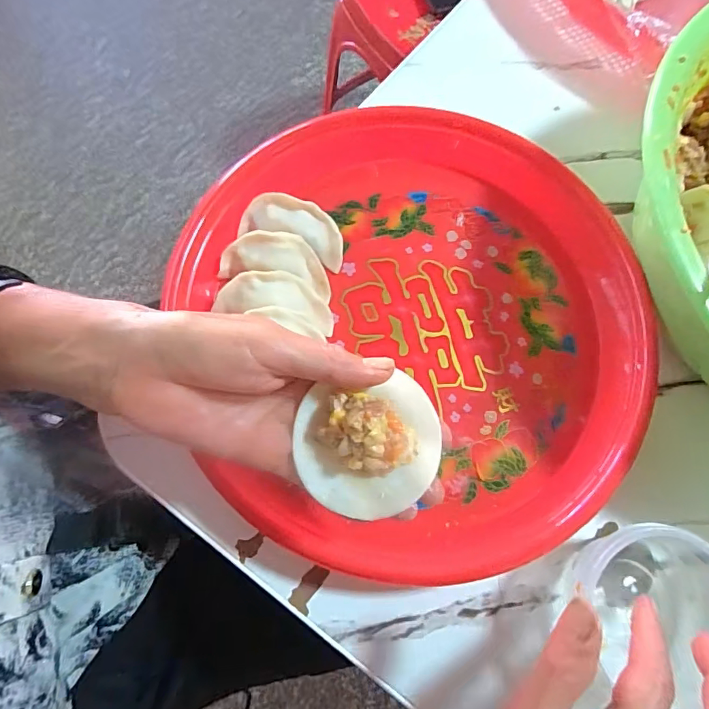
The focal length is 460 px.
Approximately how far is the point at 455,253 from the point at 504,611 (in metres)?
0.247

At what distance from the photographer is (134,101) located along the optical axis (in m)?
1.128

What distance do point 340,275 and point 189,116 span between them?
0.998 m

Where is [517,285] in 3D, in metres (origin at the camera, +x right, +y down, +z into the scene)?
(0.122, -0.050, 0.339)

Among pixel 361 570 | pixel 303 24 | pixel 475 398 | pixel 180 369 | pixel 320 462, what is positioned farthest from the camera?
pixel 303 24

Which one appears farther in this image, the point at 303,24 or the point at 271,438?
the point at 303,24

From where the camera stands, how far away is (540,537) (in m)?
0.272

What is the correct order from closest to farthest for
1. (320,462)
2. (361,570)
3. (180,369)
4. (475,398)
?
1. (180,369)
2. (320,462)
3. (361,570)
4. (475,398)

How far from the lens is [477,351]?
0.324m

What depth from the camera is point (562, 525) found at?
272 millimetres

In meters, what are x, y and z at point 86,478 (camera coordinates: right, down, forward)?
(-0.181, 0.085, 0.318)

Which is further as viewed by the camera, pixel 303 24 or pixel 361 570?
pixel 303 24

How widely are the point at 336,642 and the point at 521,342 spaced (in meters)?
0.232

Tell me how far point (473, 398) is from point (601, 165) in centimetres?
22.5

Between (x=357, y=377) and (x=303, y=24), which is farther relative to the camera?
(x=303, y=24)

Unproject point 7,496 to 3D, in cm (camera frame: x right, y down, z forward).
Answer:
(-16.8, 7.0, 22.8)

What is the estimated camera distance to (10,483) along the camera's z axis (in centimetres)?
23.1

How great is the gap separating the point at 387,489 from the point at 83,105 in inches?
50.54

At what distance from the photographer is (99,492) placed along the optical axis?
0.319 m

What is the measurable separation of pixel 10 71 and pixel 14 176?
0.371 m

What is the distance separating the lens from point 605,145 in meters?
0.372

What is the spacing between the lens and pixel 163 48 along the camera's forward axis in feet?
3.878

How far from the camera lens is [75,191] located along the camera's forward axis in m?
1.056
